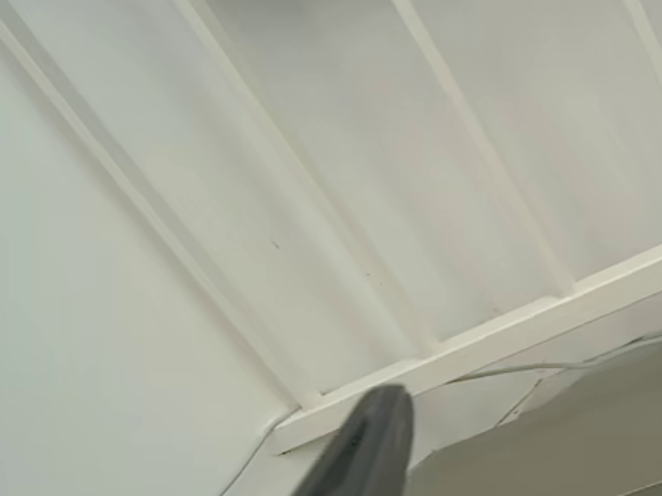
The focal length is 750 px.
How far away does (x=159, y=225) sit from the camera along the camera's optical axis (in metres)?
1.00

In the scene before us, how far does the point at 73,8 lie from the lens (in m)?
1.01

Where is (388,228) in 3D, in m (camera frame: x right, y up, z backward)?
(0.090, 0.029, -1.148)

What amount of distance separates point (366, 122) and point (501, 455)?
0.50 m

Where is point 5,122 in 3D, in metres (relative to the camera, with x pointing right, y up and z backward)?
(-0.355, 0.137, -0.988)

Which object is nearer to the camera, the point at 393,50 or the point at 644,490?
the point at 644,490

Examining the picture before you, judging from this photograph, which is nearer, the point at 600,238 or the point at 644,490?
the point at 644,490

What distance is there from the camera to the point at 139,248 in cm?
102.4

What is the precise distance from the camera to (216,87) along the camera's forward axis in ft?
3.45

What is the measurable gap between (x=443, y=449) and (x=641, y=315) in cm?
36.4

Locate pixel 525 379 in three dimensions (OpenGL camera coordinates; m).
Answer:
(0.305, -0.205, -1.142)

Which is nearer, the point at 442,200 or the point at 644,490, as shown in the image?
the point at 644,490

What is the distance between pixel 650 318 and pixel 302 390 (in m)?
0.50

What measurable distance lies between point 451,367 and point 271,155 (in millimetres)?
377

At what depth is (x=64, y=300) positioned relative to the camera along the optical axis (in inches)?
39.35

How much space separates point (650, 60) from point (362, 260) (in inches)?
15.66

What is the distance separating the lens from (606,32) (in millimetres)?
944

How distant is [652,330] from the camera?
102.0 centimetres

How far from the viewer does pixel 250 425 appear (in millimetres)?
1058

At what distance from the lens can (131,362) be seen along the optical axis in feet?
3.34

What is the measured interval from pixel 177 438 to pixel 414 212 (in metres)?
0.45
